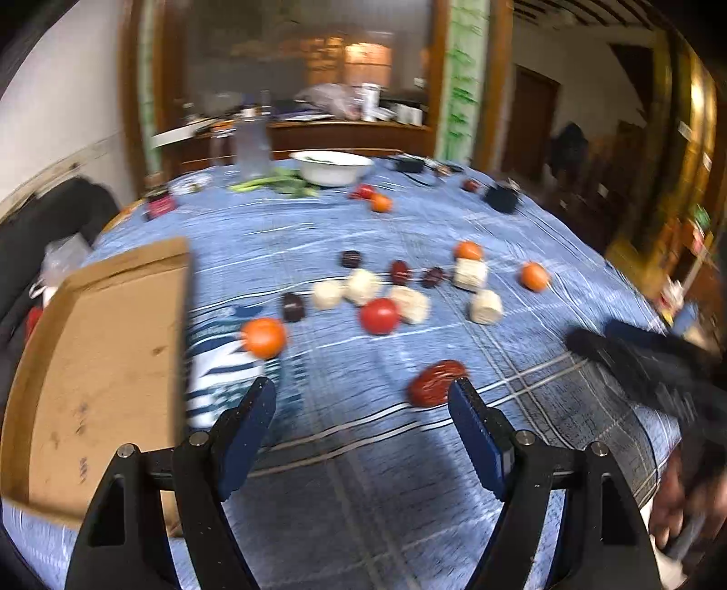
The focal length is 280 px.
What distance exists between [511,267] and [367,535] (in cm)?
32.6

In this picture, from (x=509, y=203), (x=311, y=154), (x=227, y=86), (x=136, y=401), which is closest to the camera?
(x=136, y=401)

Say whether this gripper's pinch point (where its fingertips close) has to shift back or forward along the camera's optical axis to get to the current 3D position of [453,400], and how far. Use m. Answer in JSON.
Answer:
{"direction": "back", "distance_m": 0.028}

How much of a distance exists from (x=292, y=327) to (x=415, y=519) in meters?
0.174

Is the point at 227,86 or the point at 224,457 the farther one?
the point at 227,86

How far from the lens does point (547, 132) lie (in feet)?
10.457

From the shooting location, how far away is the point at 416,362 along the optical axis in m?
0.210

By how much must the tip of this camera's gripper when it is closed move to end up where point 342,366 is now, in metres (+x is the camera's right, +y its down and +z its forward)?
(-0.014, 0.010, 0.072)

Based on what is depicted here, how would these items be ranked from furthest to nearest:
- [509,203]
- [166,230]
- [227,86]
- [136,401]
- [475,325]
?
[227,86] > [509,203] > [166,230] > [475,325] > [136,401]

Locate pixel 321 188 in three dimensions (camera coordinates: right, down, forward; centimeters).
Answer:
(-7.4, -21.5, 47.6)

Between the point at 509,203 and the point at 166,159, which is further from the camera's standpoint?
the point at 166,159

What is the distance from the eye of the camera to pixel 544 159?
3.451 m

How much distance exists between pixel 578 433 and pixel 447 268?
0.225m

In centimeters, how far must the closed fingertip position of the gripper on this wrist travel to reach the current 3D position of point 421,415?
7.0

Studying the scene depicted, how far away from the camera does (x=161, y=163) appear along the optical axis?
948 mm

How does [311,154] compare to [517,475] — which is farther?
[311,154]

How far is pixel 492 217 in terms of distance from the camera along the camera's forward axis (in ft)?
1.429

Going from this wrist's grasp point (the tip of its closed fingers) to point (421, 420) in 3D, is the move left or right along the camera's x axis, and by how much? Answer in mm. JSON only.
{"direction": "right", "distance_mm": 39}

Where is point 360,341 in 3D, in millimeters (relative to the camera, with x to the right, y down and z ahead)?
(-1, 28, 223)

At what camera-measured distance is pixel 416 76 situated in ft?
2.897

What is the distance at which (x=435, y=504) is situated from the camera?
0.126 m

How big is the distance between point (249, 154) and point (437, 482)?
578 millimetres

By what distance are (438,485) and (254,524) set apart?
10.9 cm

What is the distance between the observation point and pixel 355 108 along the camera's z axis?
879 millimetres

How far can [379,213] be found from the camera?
415 millimetres

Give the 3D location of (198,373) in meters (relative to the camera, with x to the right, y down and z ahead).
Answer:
(-0.127, 0.053, 0.186)

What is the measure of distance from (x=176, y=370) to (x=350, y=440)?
0.127 m
